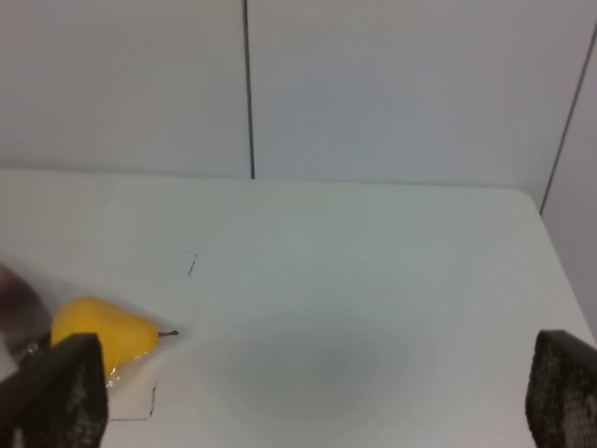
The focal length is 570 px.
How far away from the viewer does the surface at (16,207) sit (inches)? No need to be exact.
29
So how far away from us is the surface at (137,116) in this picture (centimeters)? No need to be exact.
76
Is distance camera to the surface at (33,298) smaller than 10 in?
no
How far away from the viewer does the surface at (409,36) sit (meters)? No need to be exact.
0.67
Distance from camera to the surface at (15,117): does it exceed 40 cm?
yes
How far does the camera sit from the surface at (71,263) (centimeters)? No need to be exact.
65
